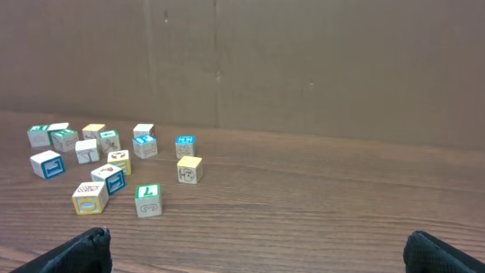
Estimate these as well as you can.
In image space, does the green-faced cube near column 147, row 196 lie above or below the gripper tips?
In the photo, the green-faced cube near column 147, row 196 is above the gripper tips.
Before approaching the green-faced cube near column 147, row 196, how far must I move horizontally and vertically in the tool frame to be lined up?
Move 15.1 centimeters left and 14.9 centimeters down.
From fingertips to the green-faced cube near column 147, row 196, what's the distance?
The gap is 31.4 centimeters.
